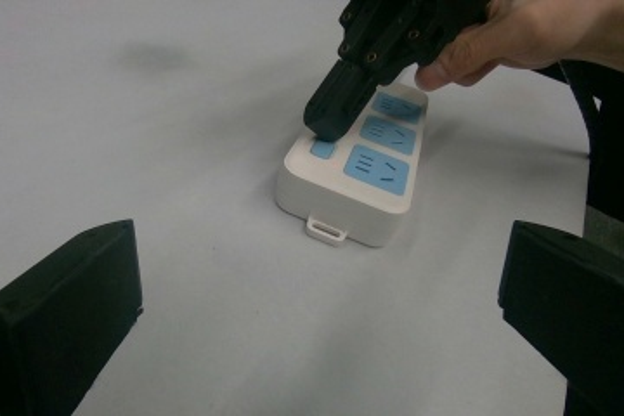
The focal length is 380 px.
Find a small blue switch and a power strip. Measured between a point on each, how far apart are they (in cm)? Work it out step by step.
Small blue switch: pixel (323, 148), depth ~ 21.6 cm
Power strip: pixel (347, 177), depth ~ 20.2 cm
Offset in the image plane ~ 2.1 cm
Depth offset = 21.6 - 20.2 = 1.4 cm
Total distance = sqrt(offset in the image plane**2 + depth offset**2) = sqrt(2.1**2 + 1.4**2) = 2.5 cm
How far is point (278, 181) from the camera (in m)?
0.209
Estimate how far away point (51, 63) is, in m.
0.282
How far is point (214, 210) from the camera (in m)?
0.206
